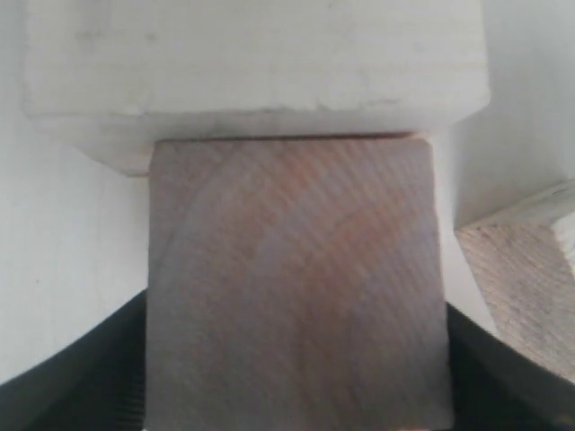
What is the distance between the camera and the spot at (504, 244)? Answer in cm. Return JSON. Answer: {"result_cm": 13.1}
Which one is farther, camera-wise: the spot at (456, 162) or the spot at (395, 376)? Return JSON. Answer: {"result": "spot at (456, 162)"}
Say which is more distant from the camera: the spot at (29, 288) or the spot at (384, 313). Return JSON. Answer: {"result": "spot at (29, 288)"}
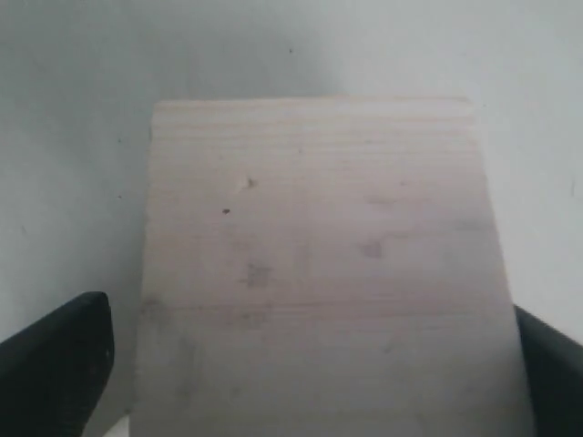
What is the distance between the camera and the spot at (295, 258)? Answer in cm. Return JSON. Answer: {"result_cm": 9.4}
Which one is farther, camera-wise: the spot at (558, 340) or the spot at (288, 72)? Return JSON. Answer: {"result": "spot at (288, 72)"}
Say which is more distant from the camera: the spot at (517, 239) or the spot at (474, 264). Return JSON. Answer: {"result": "spot at (517, 239)"}
